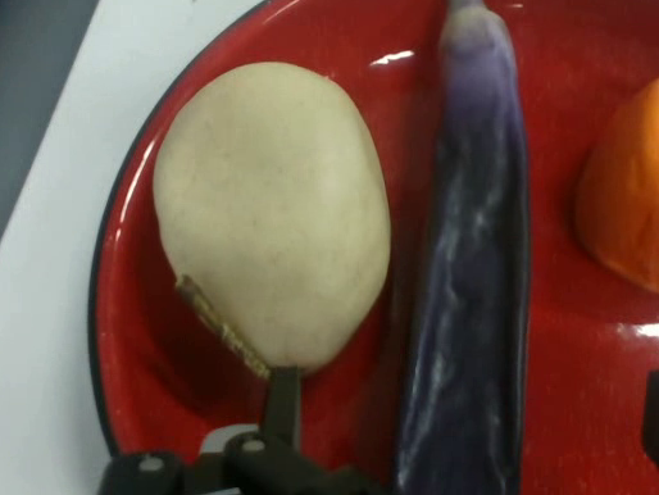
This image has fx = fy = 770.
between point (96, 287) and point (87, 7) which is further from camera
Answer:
Point (87, 7).
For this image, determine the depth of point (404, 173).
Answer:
Roughly 27.0 cm.
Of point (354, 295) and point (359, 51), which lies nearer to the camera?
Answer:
Point (354, 295).
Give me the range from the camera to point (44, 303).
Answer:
Roughly 27.0 cm.
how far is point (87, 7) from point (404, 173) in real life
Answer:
Roughly 15.5 cm.
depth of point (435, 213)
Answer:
Roughly 22.9 cm.
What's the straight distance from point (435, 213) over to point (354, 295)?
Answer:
Roughly 3.7 cm.
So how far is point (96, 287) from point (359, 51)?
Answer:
Roughly 12.4 cm.
